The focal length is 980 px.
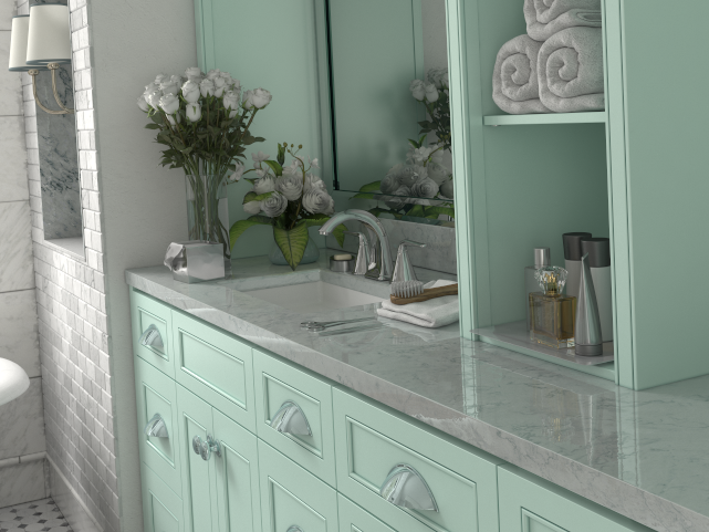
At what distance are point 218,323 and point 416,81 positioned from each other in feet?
3.13

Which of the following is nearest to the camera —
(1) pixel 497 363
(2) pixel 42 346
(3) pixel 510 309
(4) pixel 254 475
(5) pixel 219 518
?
(1) pixel 497 363

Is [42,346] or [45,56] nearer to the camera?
[45,56]

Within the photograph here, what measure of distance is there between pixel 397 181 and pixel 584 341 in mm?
1364

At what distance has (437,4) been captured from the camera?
108 inches

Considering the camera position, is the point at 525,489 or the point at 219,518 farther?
the point at 219,518

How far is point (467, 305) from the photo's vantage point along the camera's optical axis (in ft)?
6.61

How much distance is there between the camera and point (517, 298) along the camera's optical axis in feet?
6.72

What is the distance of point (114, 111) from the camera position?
3141mm

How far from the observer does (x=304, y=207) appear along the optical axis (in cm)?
309

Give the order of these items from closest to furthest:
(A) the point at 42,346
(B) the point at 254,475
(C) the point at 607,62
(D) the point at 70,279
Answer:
(C) the point at 607,62
(B) the point at 254,475
(D) the point at 70,279
(A) the point at 42,346

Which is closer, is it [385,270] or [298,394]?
[298,394]

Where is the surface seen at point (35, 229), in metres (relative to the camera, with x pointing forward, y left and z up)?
(4.15, 1.35, 0.16)

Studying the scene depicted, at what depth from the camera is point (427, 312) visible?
2160 mm

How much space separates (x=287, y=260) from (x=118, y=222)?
624 mm

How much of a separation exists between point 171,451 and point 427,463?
1.48 m

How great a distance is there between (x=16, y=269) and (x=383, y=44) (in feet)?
6.84

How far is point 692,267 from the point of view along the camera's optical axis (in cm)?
165

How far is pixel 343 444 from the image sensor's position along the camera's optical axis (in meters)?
1.95

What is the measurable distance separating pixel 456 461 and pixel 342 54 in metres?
1.96

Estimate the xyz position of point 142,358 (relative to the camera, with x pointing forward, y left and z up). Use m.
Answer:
(3.17, 0.68, -0.29)

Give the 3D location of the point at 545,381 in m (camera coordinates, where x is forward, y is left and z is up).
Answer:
(1.70, -0.33, -0.19)

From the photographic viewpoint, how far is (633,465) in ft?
4.27
